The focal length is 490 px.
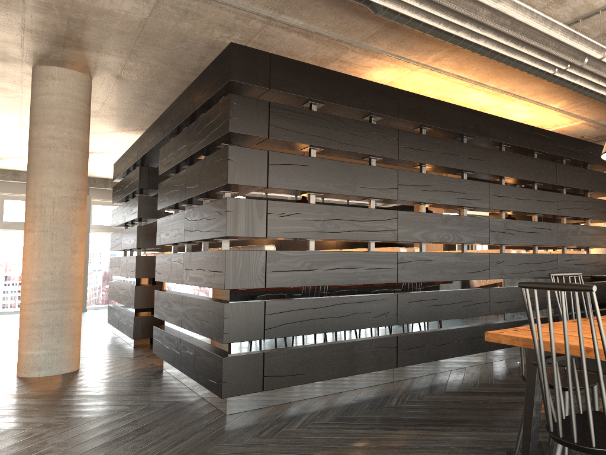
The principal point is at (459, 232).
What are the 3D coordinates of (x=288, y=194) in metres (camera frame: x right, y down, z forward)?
(-1.44, -0.32, 4.16)

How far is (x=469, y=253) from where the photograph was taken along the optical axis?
5.18 meters

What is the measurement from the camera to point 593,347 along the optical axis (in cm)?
181

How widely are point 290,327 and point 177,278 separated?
5.04 ft

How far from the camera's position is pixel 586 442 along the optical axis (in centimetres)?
173

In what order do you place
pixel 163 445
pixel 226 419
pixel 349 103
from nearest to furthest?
pixel 163 445 < pixel 226 419 < pixel 349 103

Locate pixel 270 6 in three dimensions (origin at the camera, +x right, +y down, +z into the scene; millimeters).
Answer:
(-1476, -1763, 3841)

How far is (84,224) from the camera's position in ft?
17.1

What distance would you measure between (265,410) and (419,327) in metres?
1.58

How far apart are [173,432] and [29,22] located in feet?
11.8

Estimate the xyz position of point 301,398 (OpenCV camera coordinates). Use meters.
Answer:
(-1.26, 1.33, 3.96)

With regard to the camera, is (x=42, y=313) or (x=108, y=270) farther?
(x=108, y=270)

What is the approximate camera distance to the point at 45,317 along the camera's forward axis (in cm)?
486

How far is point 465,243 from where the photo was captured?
5150 mm

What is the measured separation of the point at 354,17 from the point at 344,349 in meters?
2.75

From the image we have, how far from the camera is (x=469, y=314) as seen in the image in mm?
5142

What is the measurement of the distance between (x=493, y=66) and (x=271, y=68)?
220 cm

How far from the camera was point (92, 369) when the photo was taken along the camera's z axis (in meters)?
5.11

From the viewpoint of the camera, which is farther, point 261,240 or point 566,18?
point 261,240

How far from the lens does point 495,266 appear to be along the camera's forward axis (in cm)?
544

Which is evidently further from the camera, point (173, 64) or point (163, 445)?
point (173, 64)

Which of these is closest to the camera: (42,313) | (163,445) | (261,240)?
(163,445)

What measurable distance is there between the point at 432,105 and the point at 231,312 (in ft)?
8.81
